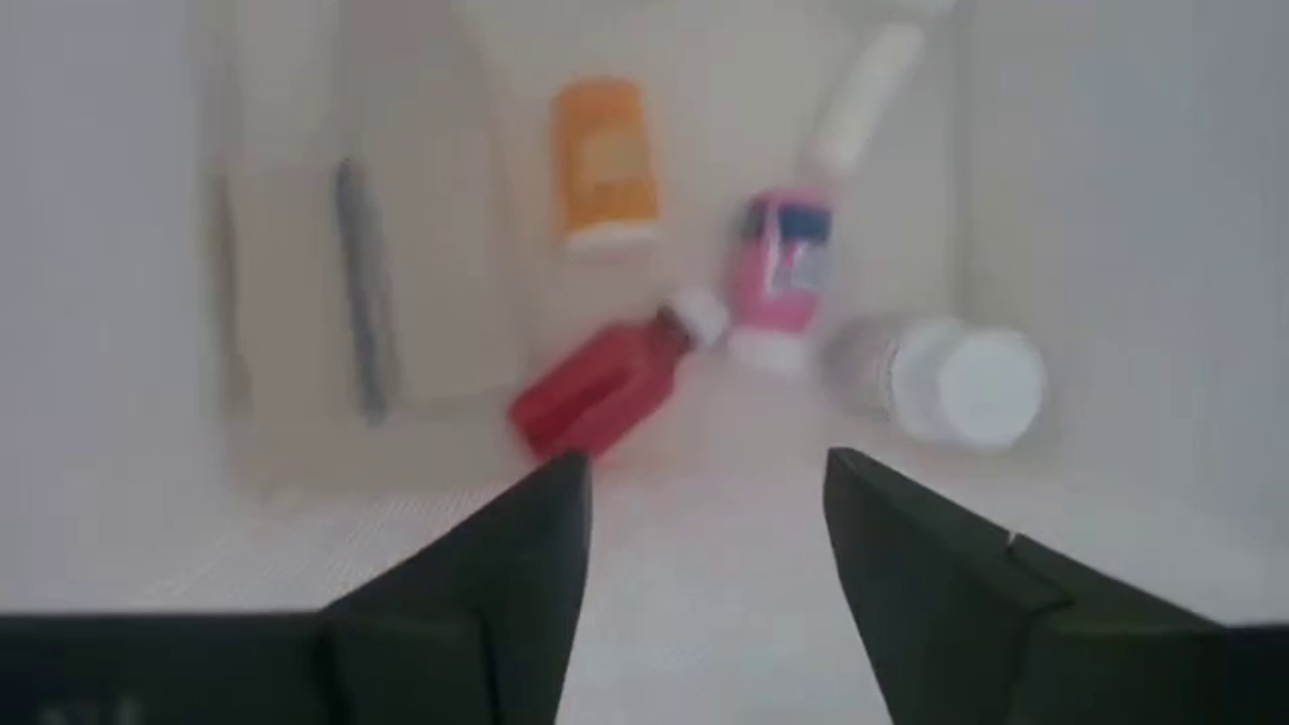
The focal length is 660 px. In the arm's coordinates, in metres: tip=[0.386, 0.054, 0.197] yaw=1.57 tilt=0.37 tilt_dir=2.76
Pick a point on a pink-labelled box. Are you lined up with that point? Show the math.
Pink-labelled box: at (776, 262)
Where the gripper would land: (608, 397)
Offset right in the image ≈ 0.074 m
Offset up in the image ≈ 0.060 m
Image right, in the arm's axes = (cos(yaw), sin(yaw)) = (cos(1.57), sin(1.57)) = (0.001, 1.000)
Image up, in the arm's axes = (-sin(yaw), cos(yaw)) = (-1.000, 0.001)
Move = offset right × image right + offset up × image up = 0.074 × (0.001, 1.000) + 0.060 × (-1.000, 0.001) = (-0.060, 0.074) m
Goal = tip + move = (0.386, 0.054) + (-0.060, 0.074) = (0.326, 0.128) m
Distance to move = √((-0.060)² + 0.074²) = 0.095 m
Lined up (within 0.02 m)? 0.095 ≥ 0.02, so no
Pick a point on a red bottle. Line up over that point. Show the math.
Red bottle: at (605, 379)
Where the gripper would land: (608, 397)
Offset right in the image ≈ -0.001 m
Offset up in the image ≈ 0.008 m
Image right, in the arm's axes = (cos(yaw), sin(yaw)) = (cos(1.57), sin(1.57)) = (0.001, 1.000)
Image up, in the arm's axes = (-sin(yaw), cos(yaw)) = (-1.000, 0.001)
Move = offset right × image right + offset up × image up = -0.001 × (0.001, 1.000) + 0.008 × (-1.000, 0.001) = (-0.008, -0.001) m
Goal = tip + move = (0.386, 0.054) + (-0.008, -0.001) = (0.378, 0.053) m
Distance to move = √((-0.008)² + (-0.001)²) = 0.008 m
Already lined up (within 0.02 m)? 0.008 < 0.02, so yes
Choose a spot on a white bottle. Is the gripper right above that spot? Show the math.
White bottle: at (967, 383)
Where the gripper would land: (608, 397)
Offset right in the image ≈ 0.132 m
Offset up in the image ≈ 0.009 m
Image right, in the arm's axes = (cos(yaw), sin(yaw)) = (cos(1.57), sin(1.57)) = (0.001, 1.000)
Image up, in the arm's axes = (-sin(yaw), cos(yaw)) = (-1.000, 0.001)
Move = offset right × image right + offset up × image up = 0.132 × (0.001, 1.000) + 0.009 × (-1.000, 0.001) = (-0.009, 0.132) m
Goal = tip + move = (0.386, 0.054) + (-0.009, 0.132) = (0.377, 0.186) m
Distance to move = √((-0.009)² + 0.132²) = 0.132 m
Lined up (within 0.02 m)? 0.132 ≥ 0.02, so no
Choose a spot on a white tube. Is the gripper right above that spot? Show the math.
White tube: at (863, 101)
Where the gripper would land: (608, 397)
Offset right in the image ≈ 0.121 m
Offset up in the image ≈ 0.139 m
Image right, in the arm's axes = (cos(yaw), sin(yaw)) = (cos(1.57), sin(1.57)) = (0.001, 1.000)
Image up, in the arm's axes = (-sin(yaw), cos(yaw)) = (-1.000, 0.001)
Move = offset right × image right + offset up × image up = 0.121 × (0.001, 1.000) + 0.139 × (-1.000, 0.001) = (-0.139, 0.121) m
Goal = tip + move = (0.386, 0.054) + (-0.139, 0.121) = (0.247, 0.175) m
Distance to move = √((-0.139)² + 0.121²) = 0.184 m
Lined up (within 0.02 m)? 0.184 ≥ 0.02, so no
